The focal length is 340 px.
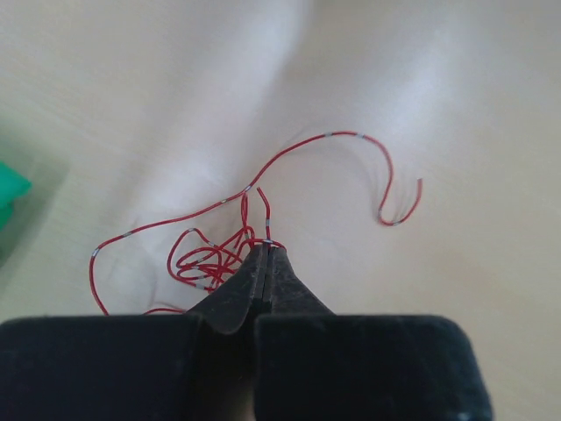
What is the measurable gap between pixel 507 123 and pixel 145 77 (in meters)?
0.197

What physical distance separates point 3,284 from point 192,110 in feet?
0.434

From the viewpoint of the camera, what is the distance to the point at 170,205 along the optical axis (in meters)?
0.178

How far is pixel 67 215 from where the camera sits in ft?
0.569

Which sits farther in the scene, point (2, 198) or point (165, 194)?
point (165, 194)

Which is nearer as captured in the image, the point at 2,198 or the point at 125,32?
the point at 2,198

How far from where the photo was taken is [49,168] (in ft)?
0.556

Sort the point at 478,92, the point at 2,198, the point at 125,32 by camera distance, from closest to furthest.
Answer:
the point at 2,198 → the point at 125,32 → the point at 478,92

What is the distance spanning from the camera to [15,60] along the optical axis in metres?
0.161

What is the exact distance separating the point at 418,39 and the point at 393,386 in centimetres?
19.5

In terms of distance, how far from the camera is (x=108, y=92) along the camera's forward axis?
0.167 metres

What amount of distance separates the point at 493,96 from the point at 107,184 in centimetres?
21.3

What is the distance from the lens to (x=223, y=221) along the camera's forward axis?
0.183 m

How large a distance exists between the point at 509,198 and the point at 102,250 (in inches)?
9.02

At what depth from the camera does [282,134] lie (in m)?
0.179

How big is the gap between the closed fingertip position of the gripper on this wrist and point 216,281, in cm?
5.2

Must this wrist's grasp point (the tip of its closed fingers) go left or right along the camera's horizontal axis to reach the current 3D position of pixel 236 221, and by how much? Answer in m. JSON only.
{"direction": "left", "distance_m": 0.019}

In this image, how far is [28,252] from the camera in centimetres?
17.4

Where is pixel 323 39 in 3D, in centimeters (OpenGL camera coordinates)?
(2.1, 9.0, -17.5)

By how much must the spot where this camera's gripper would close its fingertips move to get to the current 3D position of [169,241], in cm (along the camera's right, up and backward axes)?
(-5.4, 0.2, -3.1)

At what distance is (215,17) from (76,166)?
0.331 ft

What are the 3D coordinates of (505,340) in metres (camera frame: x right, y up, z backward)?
(0.139, -0.078, -0.212)

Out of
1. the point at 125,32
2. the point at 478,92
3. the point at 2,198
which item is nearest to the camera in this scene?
the point at 2,198

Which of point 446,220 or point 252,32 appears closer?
point 252,32

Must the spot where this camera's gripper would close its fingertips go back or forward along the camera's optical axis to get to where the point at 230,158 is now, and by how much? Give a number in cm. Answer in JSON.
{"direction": "forward", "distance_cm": 2.9}

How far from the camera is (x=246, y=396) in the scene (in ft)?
0.224

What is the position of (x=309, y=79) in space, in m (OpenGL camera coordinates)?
(0.014, 0.070, -0.177)
